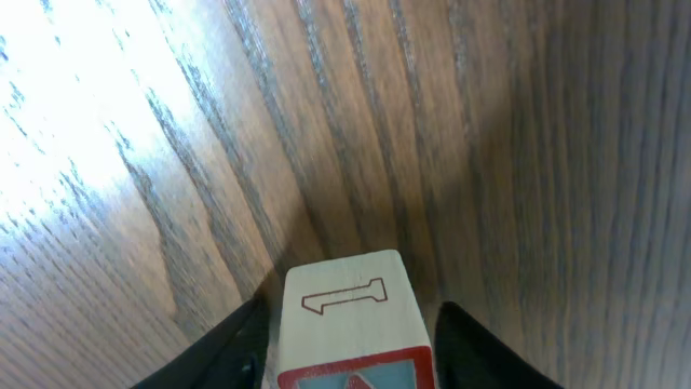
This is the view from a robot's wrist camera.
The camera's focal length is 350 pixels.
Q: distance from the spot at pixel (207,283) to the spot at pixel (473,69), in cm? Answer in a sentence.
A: The distance of the spot at pixel (207,283) from the spot at pixel (473,69) is about 8.2 cm.
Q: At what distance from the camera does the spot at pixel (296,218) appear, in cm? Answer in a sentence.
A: The camera sees the spot at pixel (296,218) at a depth of 8.4 cm.
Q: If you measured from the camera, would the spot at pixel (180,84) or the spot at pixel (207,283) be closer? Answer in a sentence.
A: Of the spot at pixel (180,84) and the spot at pixel (207,283), nearest the camera position is the spot at pixel (180,84).
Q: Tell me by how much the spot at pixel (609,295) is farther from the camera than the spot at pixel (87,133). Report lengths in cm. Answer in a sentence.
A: Measured from the camera, the spot at pixel (609,295) sits behind the spot at pixel (87,133) by 3.6 cm.
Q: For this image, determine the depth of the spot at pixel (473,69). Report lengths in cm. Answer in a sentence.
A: The distance between the camera and the spot at pixel (473,69) comes out to 7.2 cm.
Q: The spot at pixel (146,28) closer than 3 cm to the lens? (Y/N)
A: N
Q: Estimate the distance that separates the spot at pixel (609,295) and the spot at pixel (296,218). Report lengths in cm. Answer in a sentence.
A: A straight line from the spot at pixel (609,295) to the spot at pixel (296,218) would be 9.9 cm long.
